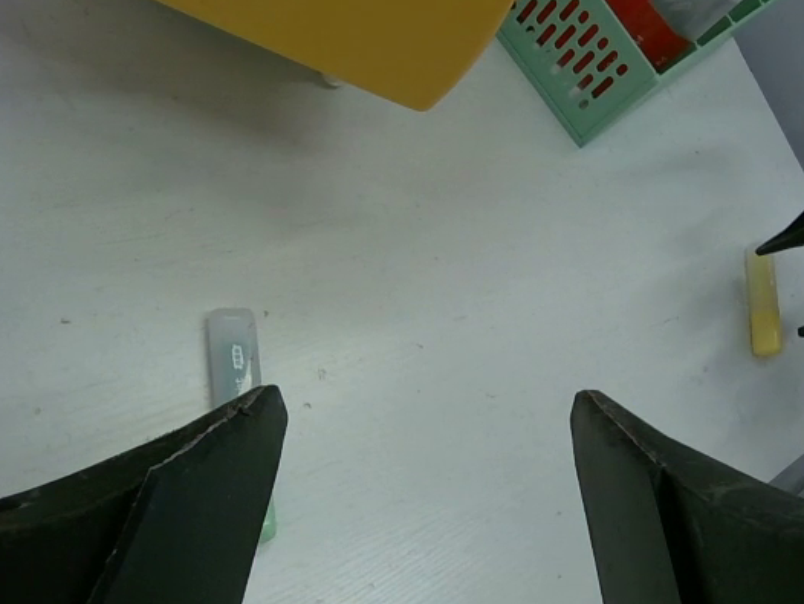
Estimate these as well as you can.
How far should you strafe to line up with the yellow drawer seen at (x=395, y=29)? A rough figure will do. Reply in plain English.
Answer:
With respect to the gripper tips, the lateral displacement of the yellow drawer is 0.02 m left.
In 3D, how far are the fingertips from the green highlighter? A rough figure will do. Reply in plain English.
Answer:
The green highlighter is located 0.19 m from the end effector's fingertips.
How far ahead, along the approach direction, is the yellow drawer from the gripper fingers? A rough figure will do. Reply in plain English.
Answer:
Along the gripper's pointing direction, the yellow drawer lies ahead of the fingertips by 0.18 m.
